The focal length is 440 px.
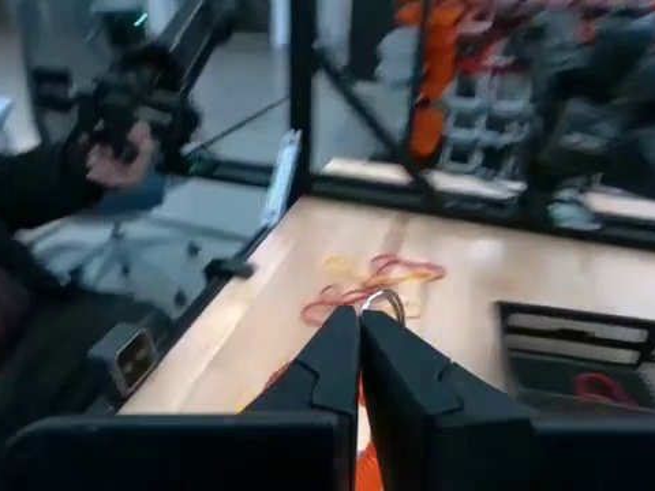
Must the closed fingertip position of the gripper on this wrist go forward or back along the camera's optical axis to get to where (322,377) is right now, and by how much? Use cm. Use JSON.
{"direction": "back", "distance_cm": 4.1}

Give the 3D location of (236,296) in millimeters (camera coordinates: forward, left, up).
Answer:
(509, 106, -60)

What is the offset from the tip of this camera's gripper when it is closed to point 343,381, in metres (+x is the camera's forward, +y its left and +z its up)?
(-0.042, 0.005, -0.002)

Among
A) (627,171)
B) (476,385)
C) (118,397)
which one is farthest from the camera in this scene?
(627,171)

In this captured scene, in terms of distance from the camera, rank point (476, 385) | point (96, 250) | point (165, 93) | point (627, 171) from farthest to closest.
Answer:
point (96, 250) → point (165, 93) → point (627, 171) → point (476, 385)

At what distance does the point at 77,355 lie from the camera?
558 mm

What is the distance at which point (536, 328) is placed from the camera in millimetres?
427

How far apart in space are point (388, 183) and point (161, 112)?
0.38m

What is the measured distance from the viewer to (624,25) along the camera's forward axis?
43.8 centimetres

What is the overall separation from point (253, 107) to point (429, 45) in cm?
134.2

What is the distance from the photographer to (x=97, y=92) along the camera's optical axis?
55.5cm

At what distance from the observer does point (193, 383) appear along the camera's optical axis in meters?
0.40

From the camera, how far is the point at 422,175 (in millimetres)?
683

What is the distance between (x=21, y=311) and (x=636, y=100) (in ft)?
2.56

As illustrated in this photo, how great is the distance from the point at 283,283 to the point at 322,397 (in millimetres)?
477

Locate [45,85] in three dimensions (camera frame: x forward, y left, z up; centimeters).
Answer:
(60.0, 39.6, 22.5)

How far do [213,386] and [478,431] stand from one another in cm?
38.5

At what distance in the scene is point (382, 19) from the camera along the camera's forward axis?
3166 millimetres

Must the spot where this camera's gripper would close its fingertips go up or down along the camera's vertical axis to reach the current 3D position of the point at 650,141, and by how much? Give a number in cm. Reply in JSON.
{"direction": "up", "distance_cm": 11.3}

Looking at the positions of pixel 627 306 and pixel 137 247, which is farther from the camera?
pixel 137 247

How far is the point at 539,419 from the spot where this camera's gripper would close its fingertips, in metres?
0.07

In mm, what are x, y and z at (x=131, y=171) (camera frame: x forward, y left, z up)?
(629, 285, 108)

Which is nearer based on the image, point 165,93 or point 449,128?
point 165,93

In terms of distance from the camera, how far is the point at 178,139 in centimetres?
76.5

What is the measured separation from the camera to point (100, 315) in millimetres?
623

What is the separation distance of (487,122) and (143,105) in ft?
6.42
